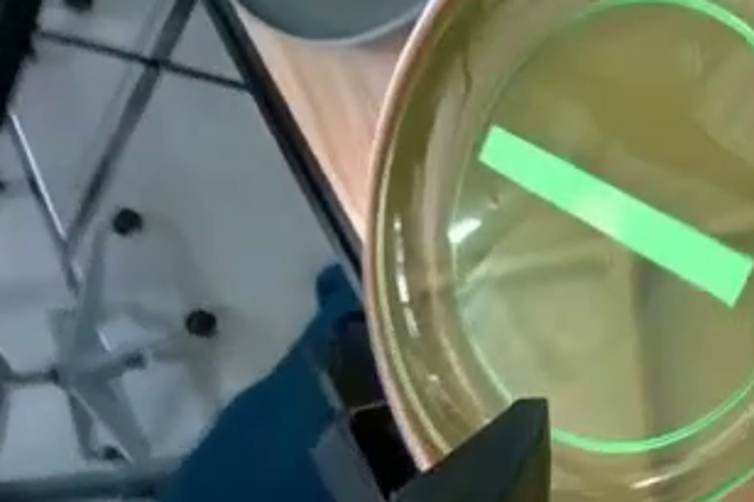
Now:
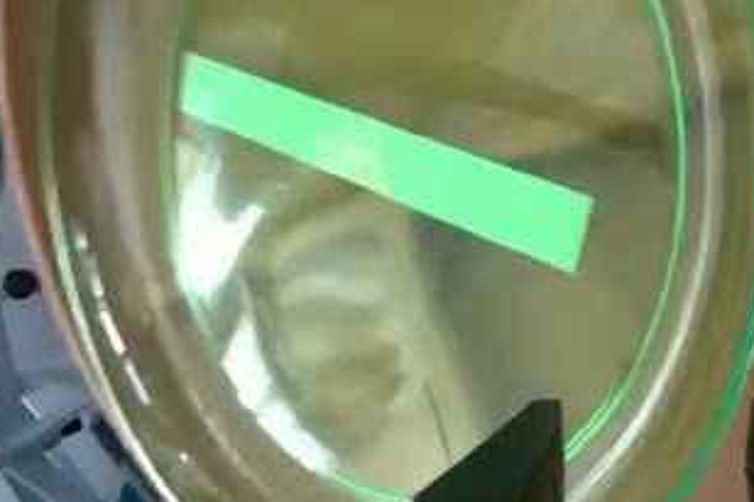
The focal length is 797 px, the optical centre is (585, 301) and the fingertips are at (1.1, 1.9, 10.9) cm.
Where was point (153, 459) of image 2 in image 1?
[411, 375]
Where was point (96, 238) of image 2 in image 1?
[407, 228]
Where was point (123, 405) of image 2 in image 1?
[397, 334]
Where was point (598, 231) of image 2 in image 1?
[753, 285]
